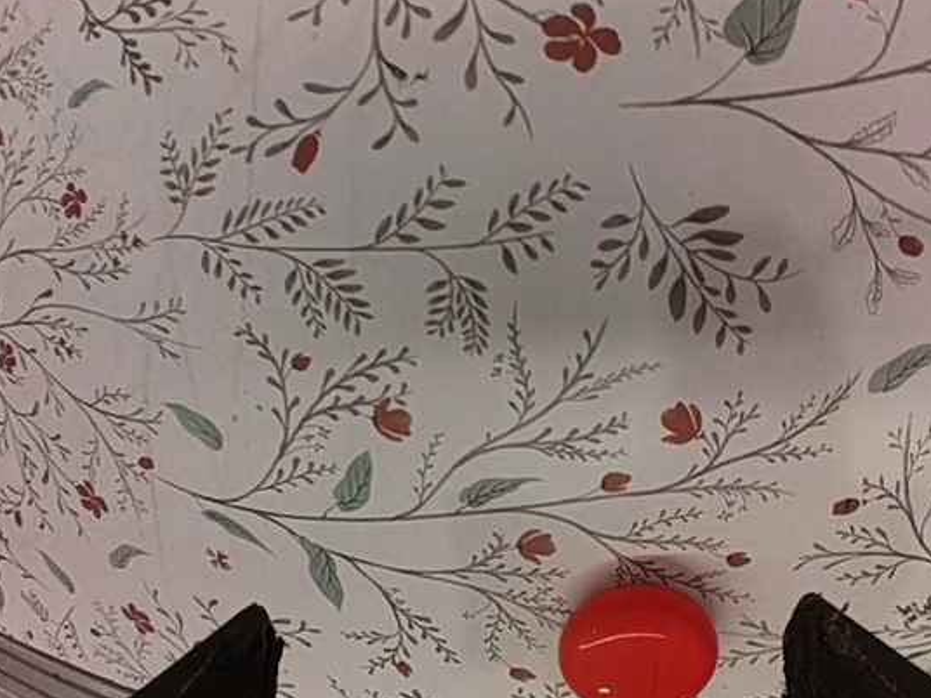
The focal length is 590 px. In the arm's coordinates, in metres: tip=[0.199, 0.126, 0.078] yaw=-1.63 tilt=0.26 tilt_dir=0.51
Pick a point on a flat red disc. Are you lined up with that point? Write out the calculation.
Flat red disc: at (640, 646)
Going straight down, the gripper lands at: (564, 469)
Error right in the image ≈ 0.024 m
Error up in the image ≈ -0.048 m
Image right, in the arm's axes = (cos(yaw), sin(yaw)) = (cos(-1.63), sin(-1.63)) = (-0.059, -0.998)
Image up, in the arm's axes = (-sin(yaw), cos(yaw)) = (0.998, -0.059)
Move = error right · image right + error up · image up = 0.024 · (-0.059, -0.998) + (-0.048) · (0.998, -0.059) = (-0.049, -0.021) m
Goal = tip + move = (0.199, 0.126) + (-0.049, -0.021) = (0.150, 0.105) m
Distance to move = √((-0.049)² + (-0.021)²) = 0.053 m
Lined up (within 0.02 m)? 0.053 ≥ 0.02, so no
